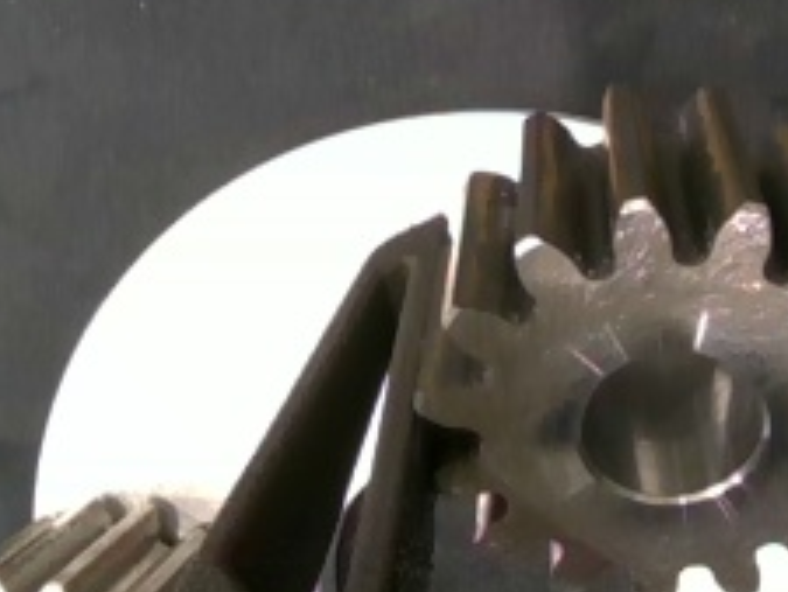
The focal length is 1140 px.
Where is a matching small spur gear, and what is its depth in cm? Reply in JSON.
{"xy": [681, 334], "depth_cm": 9.2}
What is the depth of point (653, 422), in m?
0.100
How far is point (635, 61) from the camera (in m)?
0.144
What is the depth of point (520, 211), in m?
0.095
